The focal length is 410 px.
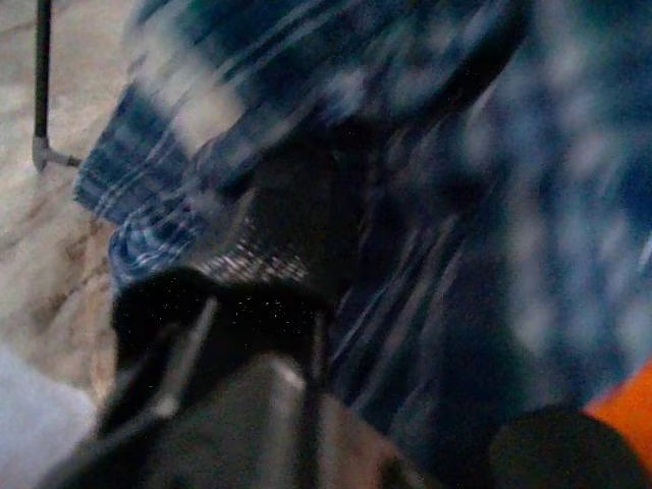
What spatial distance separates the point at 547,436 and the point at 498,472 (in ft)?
0.033

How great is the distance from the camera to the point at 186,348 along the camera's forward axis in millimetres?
63

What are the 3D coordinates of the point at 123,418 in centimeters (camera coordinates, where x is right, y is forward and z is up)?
(-3.1, 6.3, -2.8)

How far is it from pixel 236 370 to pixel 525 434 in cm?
4.4

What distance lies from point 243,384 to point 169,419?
1.2cm

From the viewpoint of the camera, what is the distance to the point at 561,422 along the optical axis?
5.2cm

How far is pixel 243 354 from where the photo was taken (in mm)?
71

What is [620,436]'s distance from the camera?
0.174 feet

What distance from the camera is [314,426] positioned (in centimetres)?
5.8

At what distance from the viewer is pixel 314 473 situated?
0.171 ft

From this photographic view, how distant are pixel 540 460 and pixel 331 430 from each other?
0.027 metres

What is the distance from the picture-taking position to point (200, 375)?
0.204 ft

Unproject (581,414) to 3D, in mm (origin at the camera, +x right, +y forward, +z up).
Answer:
(33, 53, -23)

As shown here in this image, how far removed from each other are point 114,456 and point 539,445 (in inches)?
2.18

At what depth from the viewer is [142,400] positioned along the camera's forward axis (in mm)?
65

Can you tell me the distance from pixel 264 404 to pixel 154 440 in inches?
0.67

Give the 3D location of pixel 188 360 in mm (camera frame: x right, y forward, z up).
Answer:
(-20, 61, -18)

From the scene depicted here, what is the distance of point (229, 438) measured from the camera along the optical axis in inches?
2.29
